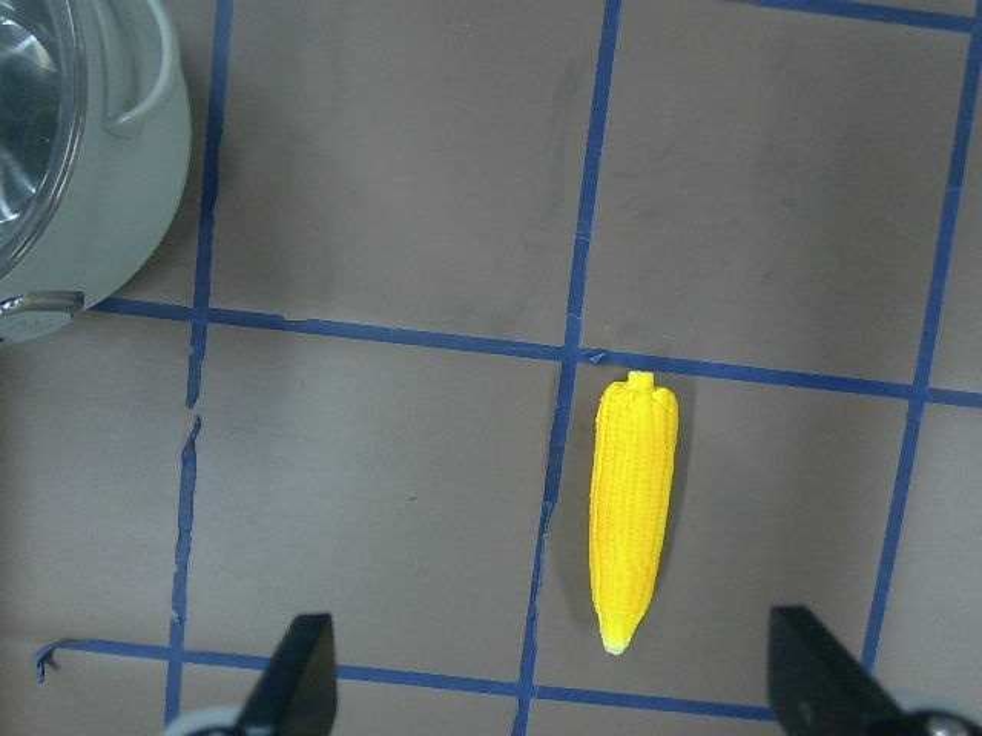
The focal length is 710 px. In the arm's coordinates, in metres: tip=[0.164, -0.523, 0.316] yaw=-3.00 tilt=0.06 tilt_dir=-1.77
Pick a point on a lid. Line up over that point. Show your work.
Lid: pixel (36, 126)
Going straight down, the gripper lands at: (507, 434)
Error right in the picture ≈ -0.267 m
Error up in the picture ≈ 0.194 m
Picture right, in the arm's axes = (cos(yaw), sin(yaw)) = (cos(-3.00), sin(-3.00)) = (-0.990, -0.141)
Picture up, in the arm's axes = (-sin(yaw), cos(yaw)) = (0.141, -0.990)
Move = error right × picture right + error up × picture up = -0.267 × (-0.990, -0.141) + 0.194 × (0.141, -0.990) = (0.292, -0.154) m
Target = tip + move = (0.164, -0.523) + (0.292, -0.154) = (0.456, -0.677) m
Length of the move = √(0.292² + (-0.154)²) = 0.330 m
Lined up before the move (within 0.02 m)? 0.330 ≥ 0.02, so no
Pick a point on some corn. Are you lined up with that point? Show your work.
Corn: pixel (639, 413)
Going straight down, the gripper lands at: (507, 434)
Error right in the picture ≈ 0.078 m
Error up in the picture ≈ 0.017 m
Picture right, in the arm's axes = (cos(yaw), sin(yaw)) = (cos(-3.00), sin(-3.00)) = (-0.990, -0.141)
Picture up, in the arm's axes = (-sin(yaw), cos(yaw)) = (0.141, -0.990)
Move = error right × picture right + error up × picture up = 0.078 × (-0.990, -0.141) + 0.017 × (0.141, -0.990) = (-0.075, -0.028) m
Target = tip + move = (0.164, -0.523) + (-0.075, -0.028) = (0.089, -0.551) m
Length of the move = √((-0.075)² + (-0.028)²) = 0.080 m
Lined up (within 0.02 m)? 0.080 ≥ 0.02, so no
